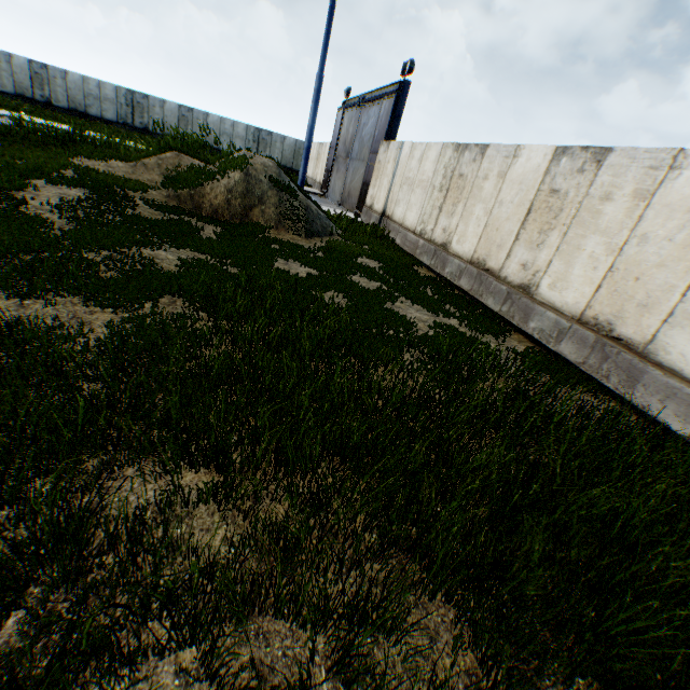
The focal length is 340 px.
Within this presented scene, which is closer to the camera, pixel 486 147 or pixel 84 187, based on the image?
pixel 84 187

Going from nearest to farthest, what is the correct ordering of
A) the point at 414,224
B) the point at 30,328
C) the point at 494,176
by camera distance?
1. the point at 30,328
2. the point at 494,176
3. the point at 414,224

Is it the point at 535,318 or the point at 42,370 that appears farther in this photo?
the point at 535,318

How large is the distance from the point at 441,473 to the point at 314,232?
9.89 m

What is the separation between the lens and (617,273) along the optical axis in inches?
234

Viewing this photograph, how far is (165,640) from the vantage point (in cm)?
175

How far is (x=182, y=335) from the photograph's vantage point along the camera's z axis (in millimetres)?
4109

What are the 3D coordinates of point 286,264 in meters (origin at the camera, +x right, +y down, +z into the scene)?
(-1.38, -1.88, 8.08)

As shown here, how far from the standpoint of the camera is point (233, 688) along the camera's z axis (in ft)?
5.46

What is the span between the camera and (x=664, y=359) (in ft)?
17.0

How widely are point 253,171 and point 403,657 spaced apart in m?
11.6

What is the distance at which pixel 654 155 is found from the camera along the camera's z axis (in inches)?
219

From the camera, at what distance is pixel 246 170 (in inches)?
411

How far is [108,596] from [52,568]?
0.40 metres

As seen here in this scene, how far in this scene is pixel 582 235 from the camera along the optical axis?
6586 mm

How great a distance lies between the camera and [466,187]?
10.0 m

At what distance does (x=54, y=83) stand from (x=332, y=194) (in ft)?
86.8

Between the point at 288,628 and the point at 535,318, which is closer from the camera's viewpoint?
the point at 288,628

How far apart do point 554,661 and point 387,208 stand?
1513 centimetres

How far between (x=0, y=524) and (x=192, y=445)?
1.09 meters

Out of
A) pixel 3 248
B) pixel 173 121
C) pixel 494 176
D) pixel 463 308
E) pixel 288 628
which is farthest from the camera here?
pixel 173 121

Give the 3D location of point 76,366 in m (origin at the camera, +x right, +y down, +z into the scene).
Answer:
(-2.52, 0.20, 3.23)

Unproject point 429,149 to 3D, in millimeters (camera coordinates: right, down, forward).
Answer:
(2984, -6899, 12164)
